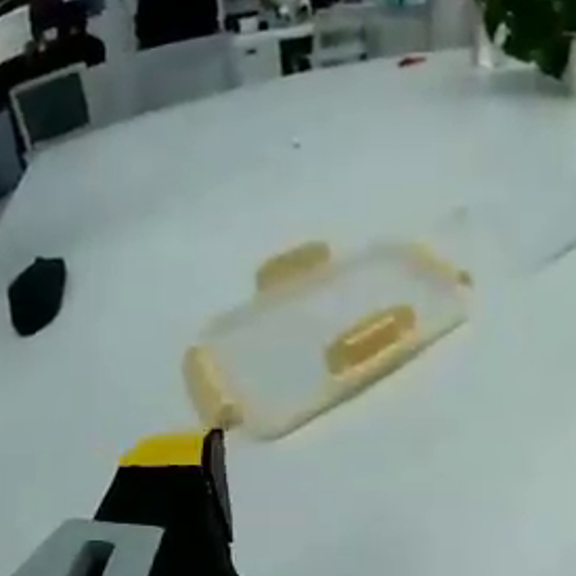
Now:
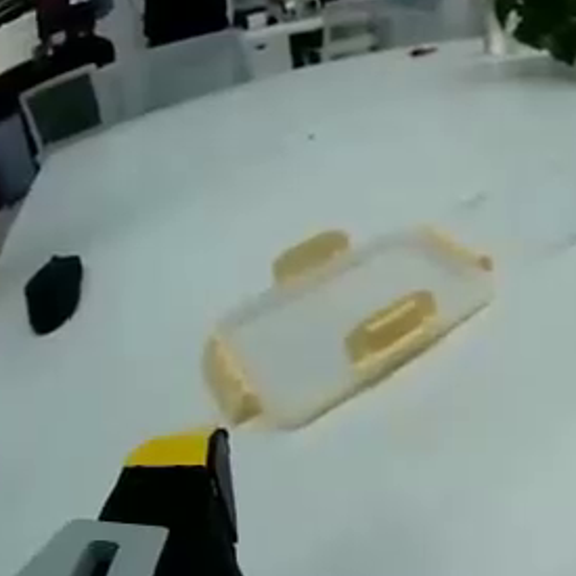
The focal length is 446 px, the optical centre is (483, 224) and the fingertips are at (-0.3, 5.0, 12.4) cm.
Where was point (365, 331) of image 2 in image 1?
[344, 345]
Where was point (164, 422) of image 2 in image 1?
[150, 426]
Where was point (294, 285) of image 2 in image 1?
[275, 296]
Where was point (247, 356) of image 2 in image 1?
[226, 366]
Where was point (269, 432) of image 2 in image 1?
[250, 442]
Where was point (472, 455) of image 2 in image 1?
[451, 468]
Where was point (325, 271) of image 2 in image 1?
[307, 282]
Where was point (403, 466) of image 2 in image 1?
[382, 477]
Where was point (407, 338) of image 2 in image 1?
[386, 352]
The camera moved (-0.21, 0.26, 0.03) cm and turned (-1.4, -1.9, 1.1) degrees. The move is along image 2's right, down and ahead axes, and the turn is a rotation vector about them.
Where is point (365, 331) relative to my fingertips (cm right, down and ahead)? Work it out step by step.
In image 1: (344, 345)
Lens distortion: small
Corrected for the turn = (344, 345) rotated by (1.4, 1.9, -1.1) degrees = (363, 335)
Shift in y = 335 - 331 = 4 px, too small to triangulate
Depth by eye: about 22.5 cm
Right of the camera: about -6.2 cm
Down from the camera: about 5.7 cm
From the fingertips = (right, down, depth) - fingertips = (-6.2, 5.7, 22.5) - (-0.3, 5.0, 12.4) = (-5.9, 0.7, 10.1) cm
Would the fingertips close on that exact spot? no
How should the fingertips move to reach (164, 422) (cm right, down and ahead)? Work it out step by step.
In image 1: (150, 426)
Lens distortion: too large to triangulate
Depth by eye: about 19.1 cm
Right of the camera: about -18.6 cm
Down from the camera: about 11.5 cm
From the fingertips = (right, down, depth) - fingertips = (-18.6, 11.5, 19.1) - (-0.3, 5.0, 12.4) = (-18.3, 6.5, 6.7) cm
Would the fingertips close on that exact spot? no
